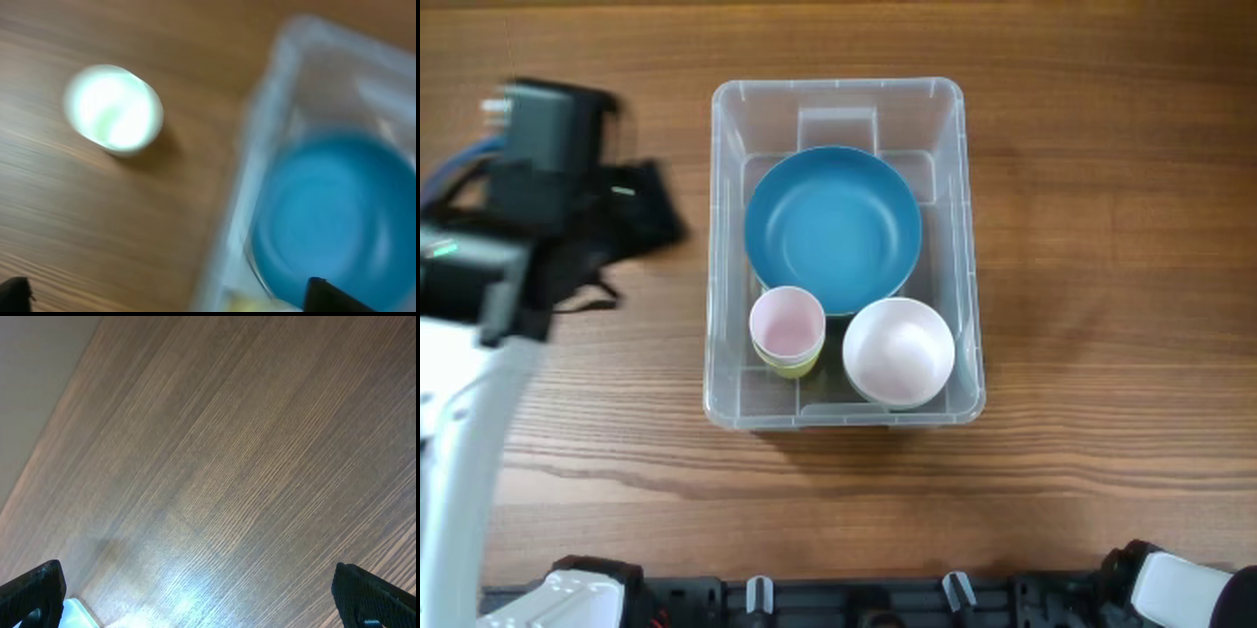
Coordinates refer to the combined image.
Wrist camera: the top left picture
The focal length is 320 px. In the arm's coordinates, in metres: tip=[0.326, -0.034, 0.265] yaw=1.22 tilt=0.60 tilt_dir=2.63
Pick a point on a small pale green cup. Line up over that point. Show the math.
Small pale green cup: at (112, 109)
Spot straight below the gripper: (142, 241)
Error right in the image ≈ -0.034 m
Error up in the image ≈ 0.127 m
Image right, in the arm's axes = (cos(yaw), sin(yaw)) = (cos(1.22), sin(1.22)) = (0.344, 0.939)
Image up, in the arm's axes = (-sin(yaw), cos(yaw)) = (-0.939, 0.344)
Move = error right * image right + error up * image up = -0.034 * (0.344, 0.939) + 0.127 * (-0.939, 0.344) = (-0.131, 0.012) m
New position = tip + move = (0.326, -0.034) + (-0.131, 0.012) = (0.195, -0.022) m
Length of the move = sqrt((-0.131)^2 + 0.012^2) = 0.132 m
Already lined up (within 0.02 m)? 0.132 >= 0.02, so no
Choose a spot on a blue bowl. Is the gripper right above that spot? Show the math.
Blue bowl: at (343, 223)
Spot straight below the gripper: (142, 241)
Error right in the image ≈ 0.234 m
Error up in the image ≈ 0.023 m
Image right, in the arm's axes = (cos(yaw), sin(yaw)) = (cos(1.22), sin(1.22)) = (0.344, 0.939)
Image up, in the arm's axes = (-sin(yaw), cos(yaw)) = (-0.939, 0.344)
Move = error right * image right + error up * image up = 0.234 * (0.344, 0.939) + 0.023 * (-0.939, 0.344) = (0.059, 0.228) m
New position = tip + move = (0.326, -0.034) + (0.059, 0.228) = (0.385, 0.194) m
Length of the move = sqrt(0.059^2 + 0.228^2) = 0.236 m
Lined up (within 0.02 m)? 0.236 >= 0.02, so no
